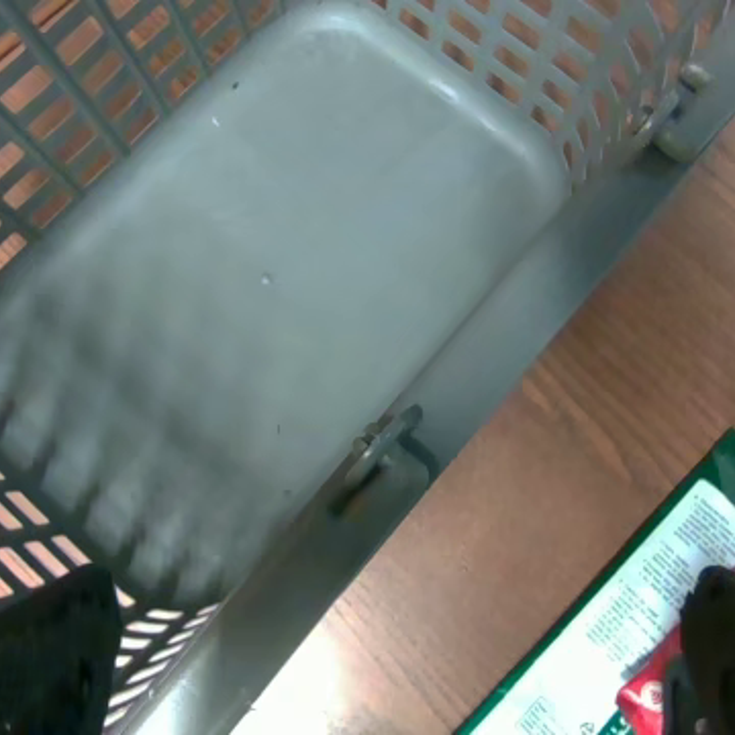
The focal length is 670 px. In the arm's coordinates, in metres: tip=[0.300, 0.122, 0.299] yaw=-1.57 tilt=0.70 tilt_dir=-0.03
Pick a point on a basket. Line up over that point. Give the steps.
Basket: pixel (158, 376)
Spot straight below the gripper: (379, 548)
Offset right in the picture ≈ -0.135 m
Offset up in the picture ≈ 0.100 m
Picture right, in the arm's axes = (cos(yaw), sin(yaw)) = (cos(-1.57), sin(-1.57)) = (0.001, -1.000)
Picture up, in the arm's axes = (-sin(yaw), cos(yaw)) = (1.000, 0.001)
Move = offset right × picture right + offset up × picture up = -0.135 × (0.001, -1.000) + 0.100 × (1.000, 0.001) = (0.100, 0.135) m
Goal = tip + move = (0.300, 0.122) + (0.100, 0.135) = (0.400, 0.257) m
Distance to move = √(0.100² + 0.135²) = 0.168 m
Lined up already (within 0.02 m)? 0.168 ≥ 0.02, so no
